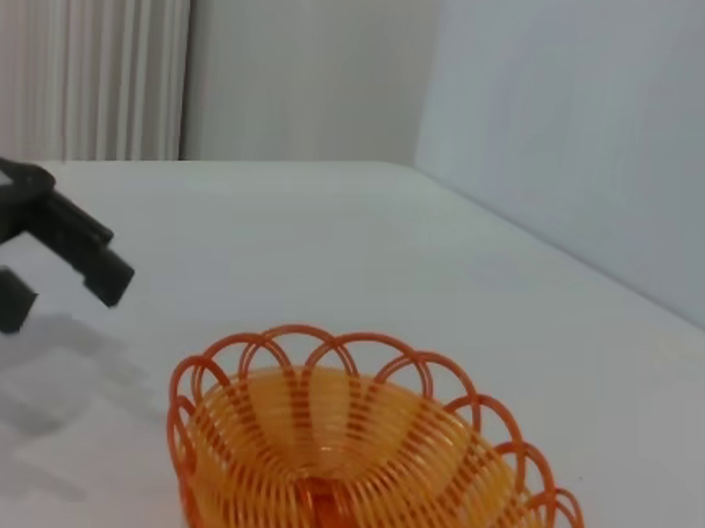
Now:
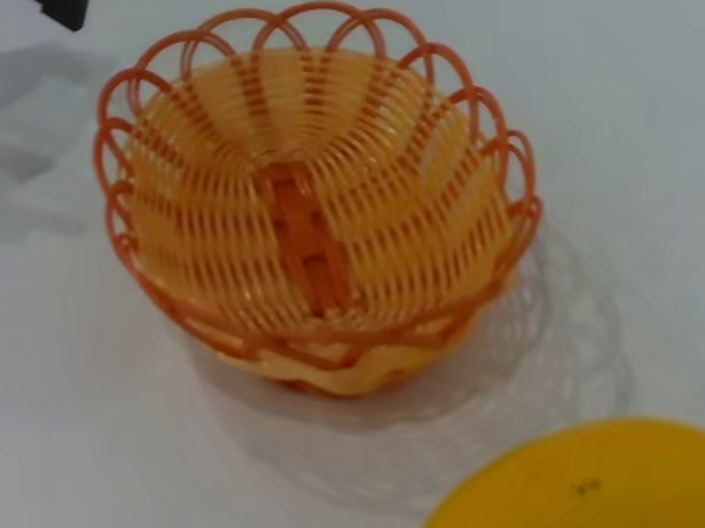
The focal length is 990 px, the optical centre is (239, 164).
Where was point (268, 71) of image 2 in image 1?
[316, 388]
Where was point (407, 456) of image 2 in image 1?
out of view
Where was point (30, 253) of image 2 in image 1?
[67, 514]
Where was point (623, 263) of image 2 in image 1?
out of view
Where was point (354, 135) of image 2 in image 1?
[393, 466]
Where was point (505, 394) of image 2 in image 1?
out of view
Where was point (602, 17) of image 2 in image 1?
[613, 412]
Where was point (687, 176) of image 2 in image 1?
out of view
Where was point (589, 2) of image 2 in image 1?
[600, 397]
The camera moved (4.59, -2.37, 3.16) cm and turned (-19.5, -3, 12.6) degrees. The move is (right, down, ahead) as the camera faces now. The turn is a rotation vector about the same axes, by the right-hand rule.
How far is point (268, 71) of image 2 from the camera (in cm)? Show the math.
Match in image 1: (316, 388)
Lens distortion: small
Without the rotation = (316, 388) rotated by (19.5, 3, -12.6) degrees = (377, 22)
Shift in x = 377 - 268 = 109 px
Pixels from centre = 377 - 239 = 138 px
Depth = (focal length × move right - pixels from centre × move ahead) / shift = (990 × 4.59 - 138 × 3.16) / 109 = (4544.1 - 436.08) / 109 = 4108.02 / 109 = 37.7 cm
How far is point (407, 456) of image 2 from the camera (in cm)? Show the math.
Match in image 1: out of view, so can't triangulate
Estimated depth ≈ 25.7 cm
